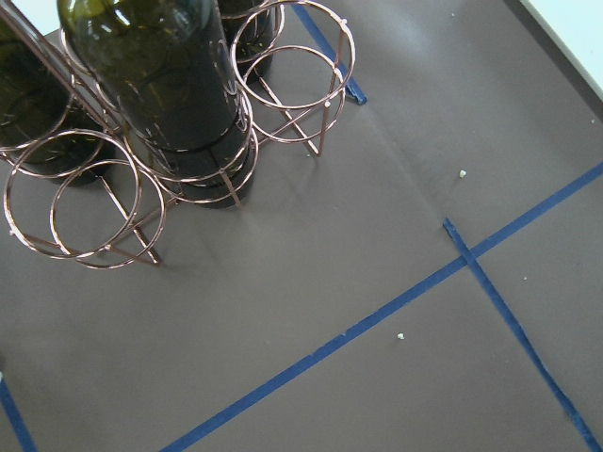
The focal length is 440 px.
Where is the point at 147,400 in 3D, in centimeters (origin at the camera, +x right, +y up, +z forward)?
(-12.9, -14.4, 36.7)

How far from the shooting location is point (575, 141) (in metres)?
0.428

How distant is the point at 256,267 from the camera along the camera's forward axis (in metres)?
0.393

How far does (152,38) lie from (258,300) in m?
0.242

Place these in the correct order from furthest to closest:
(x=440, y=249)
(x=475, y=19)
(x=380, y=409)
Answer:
(x=475, y=19) > (x=440, y=249) > (x=380, y=409)

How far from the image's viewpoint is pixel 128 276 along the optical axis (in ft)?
1.267

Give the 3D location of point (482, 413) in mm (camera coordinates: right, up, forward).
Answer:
(155, -159, 376)

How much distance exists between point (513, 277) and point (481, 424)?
13.2 centimetres

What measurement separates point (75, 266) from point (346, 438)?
0.909 feet

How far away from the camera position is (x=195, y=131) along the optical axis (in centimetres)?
26.6

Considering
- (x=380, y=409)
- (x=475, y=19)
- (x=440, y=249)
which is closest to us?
(x=380, y=409)

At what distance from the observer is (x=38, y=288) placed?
0.381m

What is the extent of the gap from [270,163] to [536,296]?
0.272 m

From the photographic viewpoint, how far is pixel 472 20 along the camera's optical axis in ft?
1.476

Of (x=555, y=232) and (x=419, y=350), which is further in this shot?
(x=555, y=232)

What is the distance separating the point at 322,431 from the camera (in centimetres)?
36.8

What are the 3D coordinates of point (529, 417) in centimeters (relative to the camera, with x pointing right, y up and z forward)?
(19.7, -16.3, 37.7)

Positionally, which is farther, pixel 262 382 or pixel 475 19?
pixel 475 19

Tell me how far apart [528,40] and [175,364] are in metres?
0.464

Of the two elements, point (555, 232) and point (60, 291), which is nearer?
point (60, 291)

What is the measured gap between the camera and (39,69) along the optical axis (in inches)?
11.53

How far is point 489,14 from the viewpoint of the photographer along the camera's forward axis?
1.482 ft

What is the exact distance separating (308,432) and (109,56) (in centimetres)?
31.4
